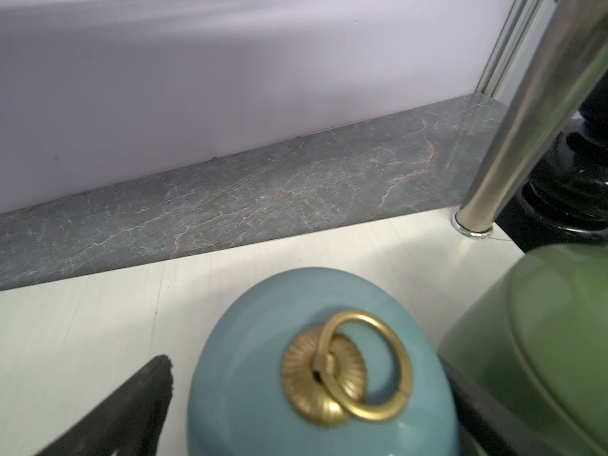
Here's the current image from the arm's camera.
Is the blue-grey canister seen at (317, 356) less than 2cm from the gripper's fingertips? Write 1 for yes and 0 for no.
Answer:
0
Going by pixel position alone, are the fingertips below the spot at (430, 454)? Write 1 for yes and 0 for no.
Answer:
0
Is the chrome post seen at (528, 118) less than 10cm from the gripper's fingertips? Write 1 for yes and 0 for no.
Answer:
0
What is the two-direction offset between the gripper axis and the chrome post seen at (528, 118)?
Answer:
13.7cm right, 7.3cm up
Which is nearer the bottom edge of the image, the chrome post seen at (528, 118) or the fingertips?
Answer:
the fingertips
